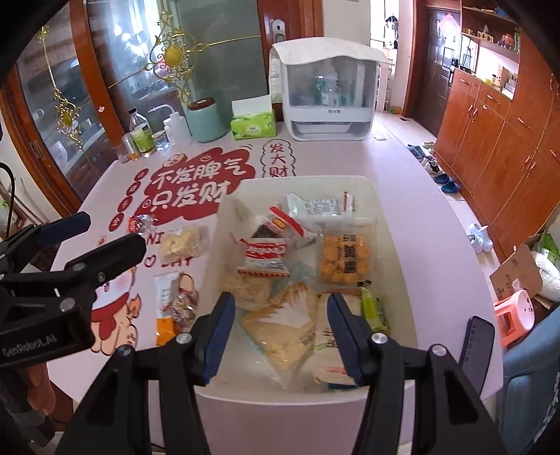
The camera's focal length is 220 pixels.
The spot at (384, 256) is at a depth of 10.5 in.
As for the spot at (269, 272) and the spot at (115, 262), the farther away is the spot at (269, 272).
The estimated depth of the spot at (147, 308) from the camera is 12.0 in.
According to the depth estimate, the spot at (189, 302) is 11.1 in from the camera.
